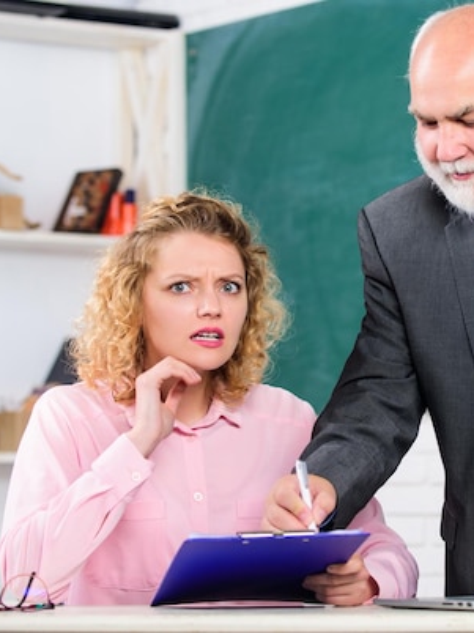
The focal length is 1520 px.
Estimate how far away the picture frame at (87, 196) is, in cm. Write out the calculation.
Endpoints: (53, 229), (120, 169)
Actual size ≈ 27.6 cm
Apparent size = √((120 − 53)² + (229 − 169)²) = 90 px
Distance = focal length × actual size / apparent size = 1520 × 27.6 / 90 = 466.1 cm
